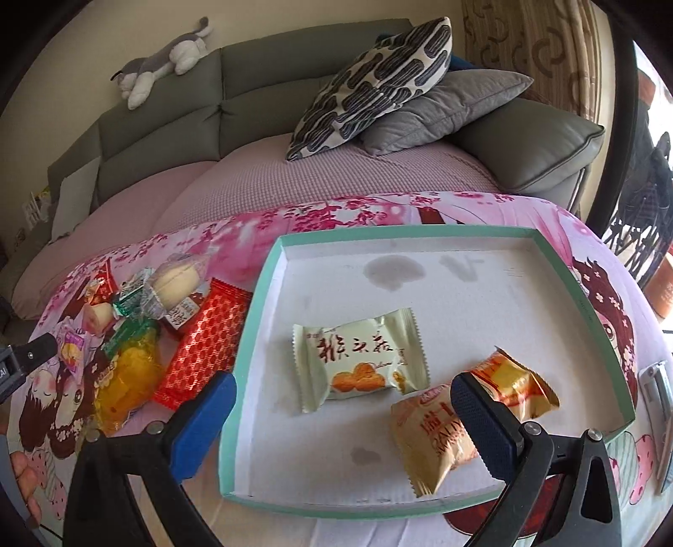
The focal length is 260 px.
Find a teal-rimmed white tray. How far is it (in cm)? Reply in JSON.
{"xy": [252, 349], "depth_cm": 18.0}
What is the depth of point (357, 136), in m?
0.489
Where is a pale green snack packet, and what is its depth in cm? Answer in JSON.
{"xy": [358, 361], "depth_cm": 16.1}
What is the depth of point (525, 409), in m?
0.116
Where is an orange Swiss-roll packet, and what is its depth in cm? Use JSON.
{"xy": [437, 438], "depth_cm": 10.5}
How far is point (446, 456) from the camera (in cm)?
9.8
